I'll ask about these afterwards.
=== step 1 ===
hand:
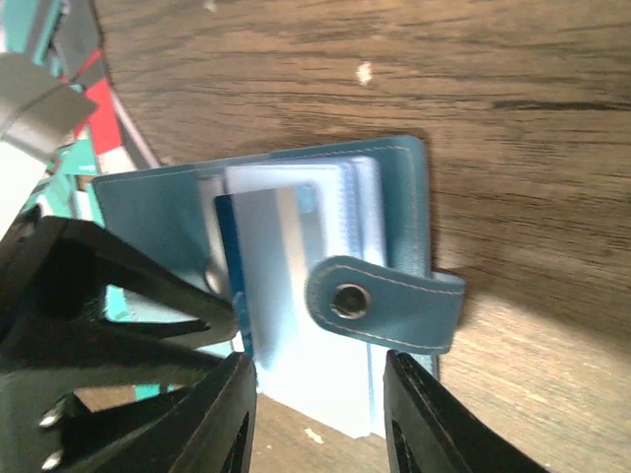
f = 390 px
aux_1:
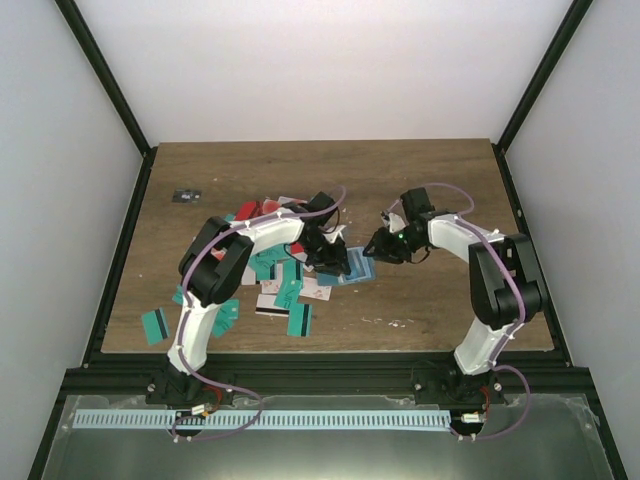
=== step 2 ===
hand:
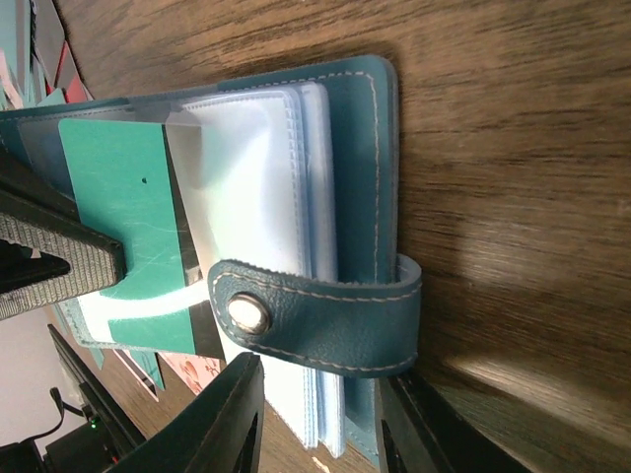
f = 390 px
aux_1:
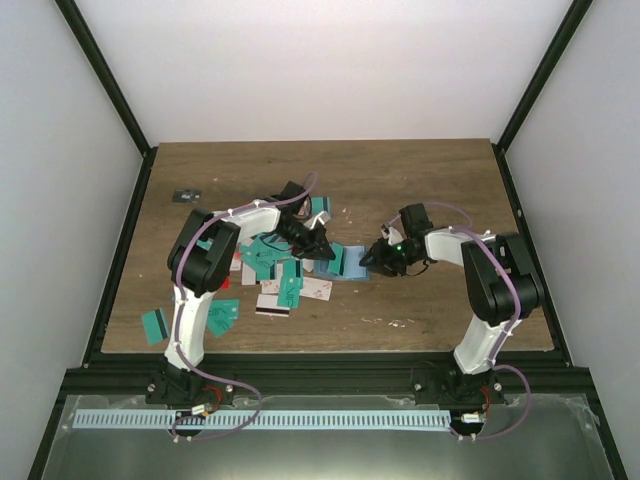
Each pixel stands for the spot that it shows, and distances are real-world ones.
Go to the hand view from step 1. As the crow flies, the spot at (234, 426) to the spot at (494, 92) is 0.099 metres.
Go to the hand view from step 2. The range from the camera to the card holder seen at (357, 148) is 0.079 metres.
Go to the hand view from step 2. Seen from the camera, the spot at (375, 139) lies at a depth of 0.077 metres.
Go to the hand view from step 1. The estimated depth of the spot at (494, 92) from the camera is 0.095 metres.
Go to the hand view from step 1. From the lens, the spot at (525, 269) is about 0.101 metres away.
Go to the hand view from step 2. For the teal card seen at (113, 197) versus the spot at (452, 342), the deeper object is the teal card seen at (113, 197).
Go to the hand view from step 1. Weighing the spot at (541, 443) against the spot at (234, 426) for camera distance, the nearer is the spot at (234, 426).
